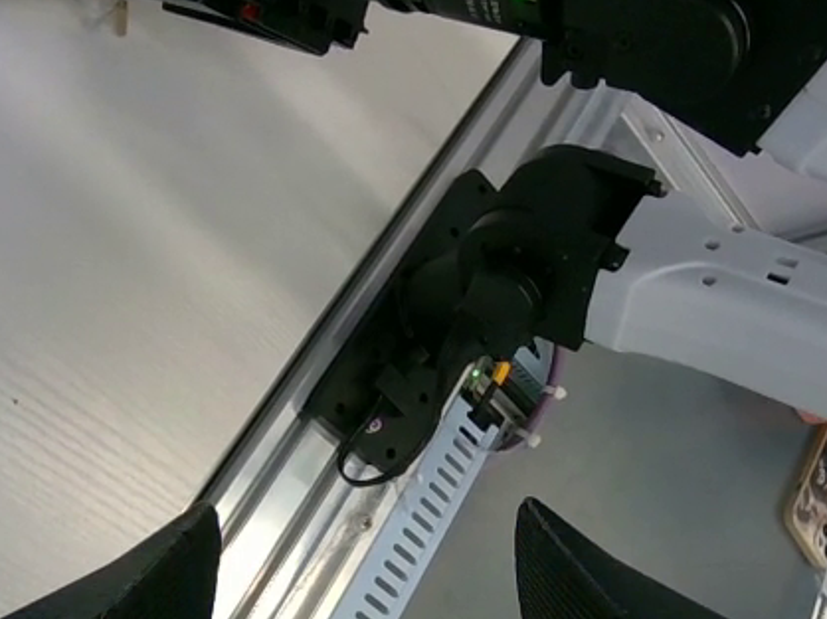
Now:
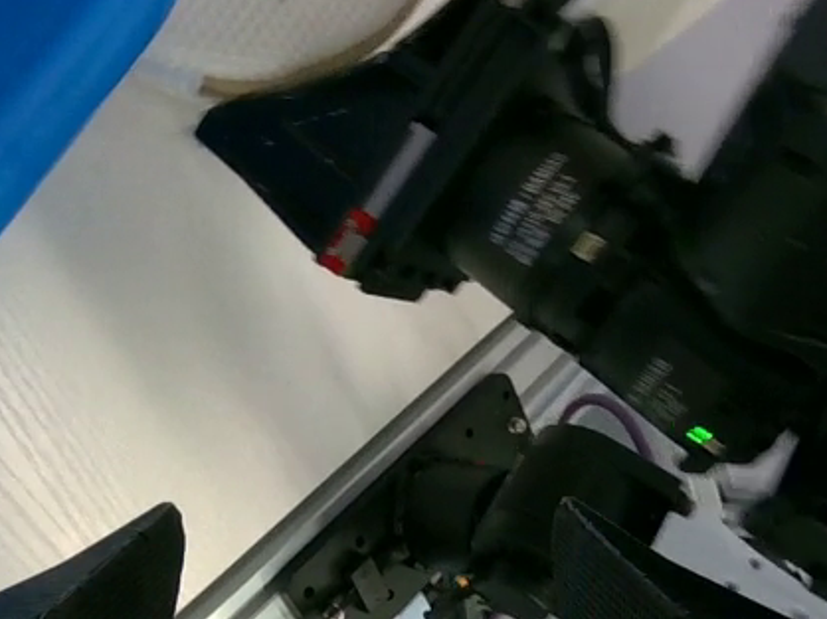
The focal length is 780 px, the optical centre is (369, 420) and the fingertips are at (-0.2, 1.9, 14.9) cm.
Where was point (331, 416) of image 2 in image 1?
[312, 245]
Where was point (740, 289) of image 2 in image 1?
out of view
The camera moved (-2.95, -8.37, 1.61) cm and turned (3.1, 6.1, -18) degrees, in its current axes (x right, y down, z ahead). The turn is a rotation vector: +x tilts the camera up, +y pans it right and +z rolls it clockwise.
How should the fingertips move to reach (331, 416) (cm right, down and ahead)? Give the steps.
In image 1: (312, 245)
Lens distortion: small
Corrected for the turn = (312, 245) rotated by (-3.1, -6.1, 18) degrees = (281, 265)
Shift in y = 265 - 416 = -151 px
Pixels from centre = 265 - 420 = -155 px
Depth = (focal length × move down - pixels from centre × move ahead) / shift = (780 × (-8.37) - (-155) × 1.61) / (-151) = (-6528.6 - (-249.55)) / (-151) = -6279.05 / (-151) = 41.6 cm
Right of the camera = (x - centre x) × depth / focal length = (331 - 369) × 41.6 / 780 = -2.0 cm
Down from the camera = (y - centre y) × depth / focal length = (416 - 420) × 41.6 / 780 = -0.2 cm
Offset = (right, down, depth) - fingertips = (-2.0, -0.2, 41.6) - (-0.2, 1.9, 14.9) = (-1.8, -2.1, 26.7) cm
Is that point where the fingertips would close? no
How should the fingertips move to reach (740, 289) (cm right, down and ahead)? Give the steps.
In image 1: out of view, so can't triangulate
Depth by eye ≈ 16.5 cm
Right of the camera = (x - centre x) × depth / focal length = (740 - 369) × 16.5 / 780 = 7.8 cm
Down from the camera = (y - centre y) × depth / focal length = (289 - 420) × 16.5 / 780 = -2.8 cm
Offset = (right, down, depth) - fingertips = (7.8, -2.8, 16.5) - (-0.2, 1.9, 14.9) = (8.0, -4.7, 1.6) cm
Is that point where the fingertips would close? no
